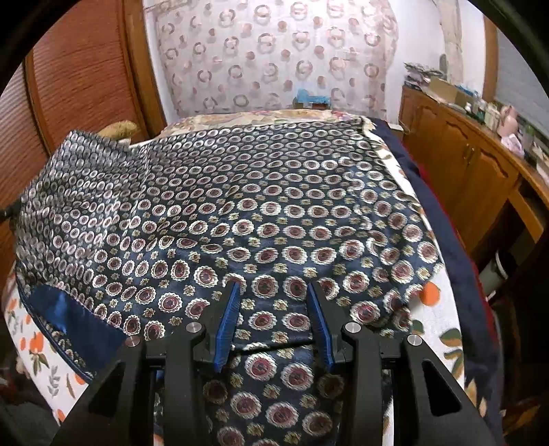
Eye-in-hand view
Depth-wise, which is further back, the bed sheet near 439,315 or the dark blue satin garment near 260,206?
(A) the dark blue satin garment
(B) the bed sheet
(A)

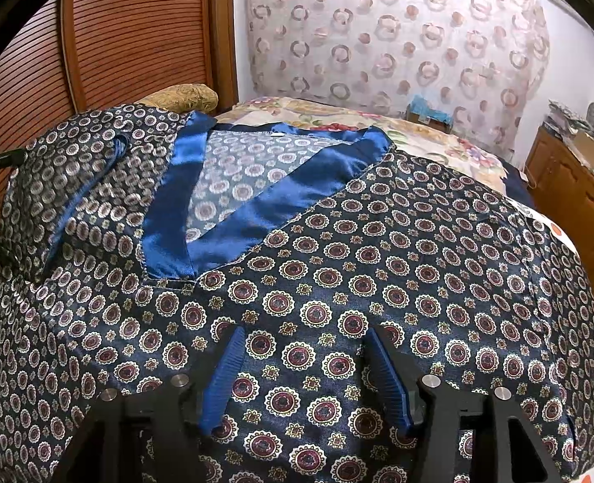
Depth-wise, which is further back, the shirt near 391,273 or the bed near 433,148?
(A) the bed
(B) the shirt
(A)

